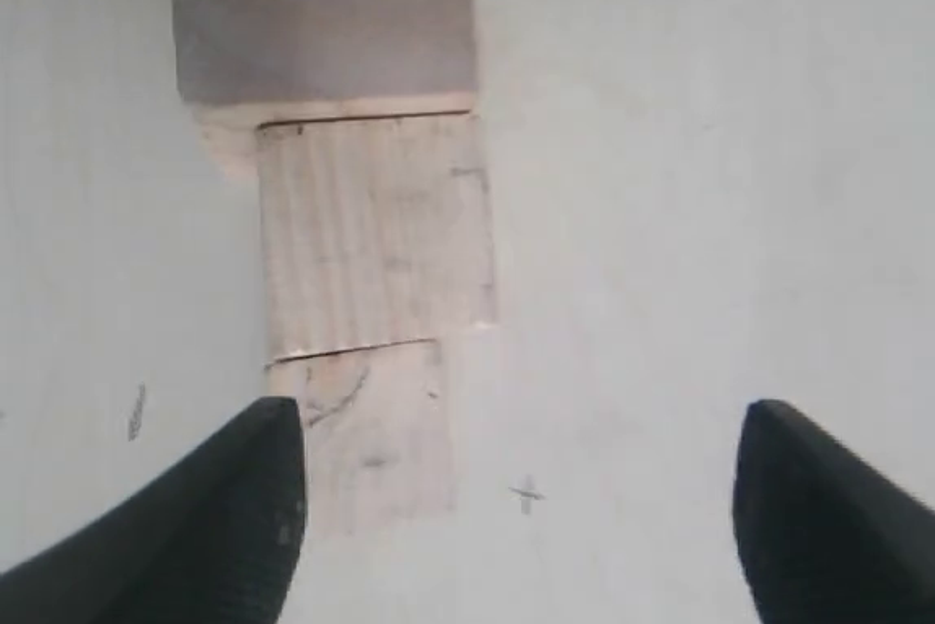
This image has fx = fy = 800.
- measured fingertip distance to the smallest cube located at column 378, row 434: 0.057 m
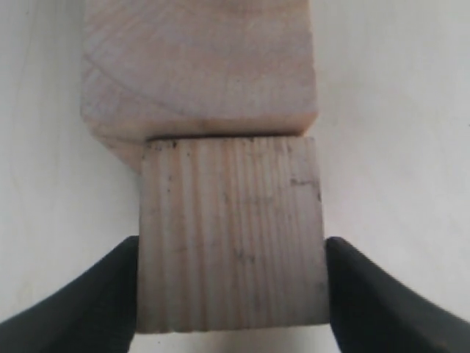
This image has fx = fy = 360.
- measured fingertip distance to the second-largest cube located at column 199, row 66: 0.064 m
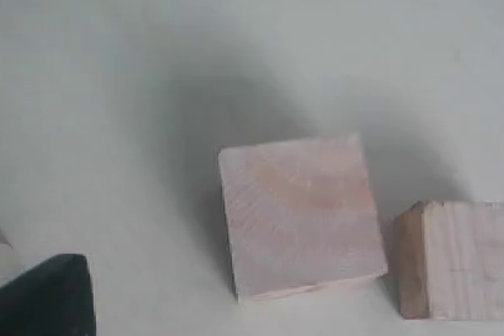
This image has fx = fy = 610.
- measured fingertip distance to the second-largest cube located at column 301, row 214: 0.128 m
